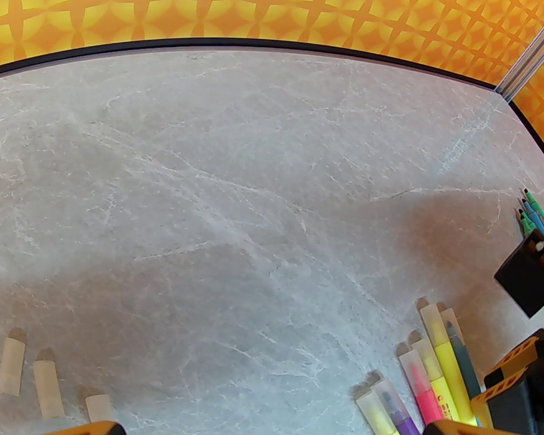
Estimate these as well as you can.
In camera coordinates, the spot at pixel 368,149 has a depth of thirty-nine centimetres.
The actual distance between the spot at pixel 462,327 and the spot at pixel 272,292 is close to eighteen centimetres.
The distance from the camera to the spot at pixel 379,344 is twenty-seven centimetres.
The distance from the camera to the spot at pixel 340,65 is forty-eight centimetres.
From the camera's viewpoint, the farther of the spot at pixel 25,269 and the spot at pixel 258,3 is the spot at pixel 258,3.
The camera sees the spot at pixel 272,292 at a depth of twenty-seven centimetres.
The spot at pixel 462,327 has a depth from the camera of thirty centimetres.
